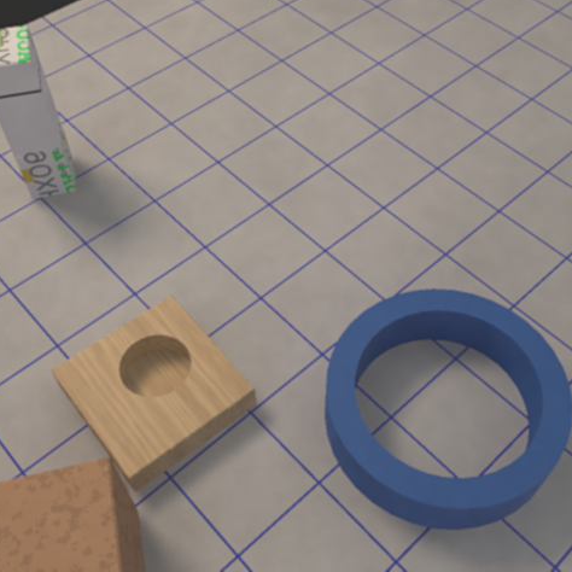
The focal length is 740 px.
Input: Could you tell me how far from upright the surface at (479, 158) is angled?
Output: 90 deg
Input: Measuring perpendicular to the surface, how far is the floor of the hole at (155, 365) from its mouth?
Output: 13 millimetres
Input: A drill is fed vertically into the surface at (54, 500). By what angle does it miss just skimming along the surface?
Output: 90 deg
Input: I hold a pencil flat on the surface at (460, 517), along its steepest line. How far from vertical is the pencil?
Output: 0 deg
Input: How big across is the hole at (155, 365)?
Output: 31 millimetres
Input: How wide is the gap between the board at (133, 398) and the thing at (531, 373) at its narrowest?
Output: 30 millimetres
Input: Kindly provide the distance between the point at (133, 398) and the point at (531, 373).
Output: 166 millimetres
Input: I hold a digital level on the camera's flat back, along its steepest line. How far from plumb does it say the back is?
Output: 54 deg
